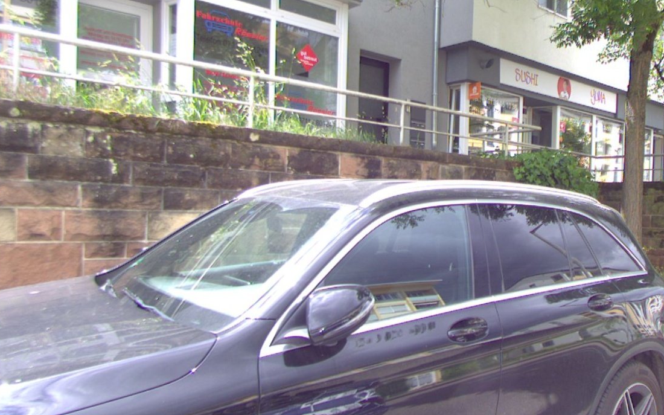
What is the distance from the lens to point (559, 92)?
13304 mm

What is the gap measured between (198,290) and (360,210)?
127 cm

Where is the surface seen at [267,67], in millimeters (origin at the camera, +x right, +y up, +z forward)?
(-511, 1106, 5069)

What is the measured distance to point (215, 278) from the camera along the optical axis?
338cm

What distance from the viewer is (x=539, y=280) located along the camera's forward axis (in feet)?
11.0

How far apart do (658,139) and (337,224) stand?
1906 centimetres

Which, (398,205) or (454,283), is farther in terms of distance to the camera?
(454,283)

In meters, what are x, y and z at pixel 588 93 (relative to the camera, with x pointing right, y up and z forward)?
(6.25, 2.67, 14.01)

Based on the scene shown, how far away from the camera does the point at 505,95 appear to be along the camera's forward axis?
43.5 ft

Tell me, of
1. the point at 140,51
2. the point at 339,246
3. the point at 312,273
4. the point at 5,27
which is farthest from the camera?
the point at 140,51

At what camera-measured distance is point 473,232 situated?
2.60 m

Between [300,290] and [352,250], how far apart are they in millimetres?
1627

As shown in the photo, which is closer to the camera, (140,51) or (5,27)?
(5,27)

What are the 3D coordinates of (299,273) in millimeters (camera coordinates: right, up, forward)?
(-189, -386, 3669)

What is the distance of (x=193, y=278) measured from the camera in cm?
339

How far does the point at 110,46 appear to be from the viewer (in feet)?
14.0

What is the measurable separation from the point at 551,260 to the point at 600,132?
14263 millimetres

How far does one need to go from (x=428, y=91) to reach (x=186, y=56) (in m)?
7.72

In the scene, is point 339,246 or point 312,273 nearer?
point 339,246

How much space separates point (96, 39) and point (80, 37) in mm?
90

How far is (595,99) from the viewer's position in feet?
46.7

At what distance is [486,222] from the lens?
8.63ft

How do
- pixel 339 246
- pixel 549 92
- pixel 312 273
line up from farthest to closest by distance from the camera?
pixel 549 92 > pixel 312 273 > pixel 339 246
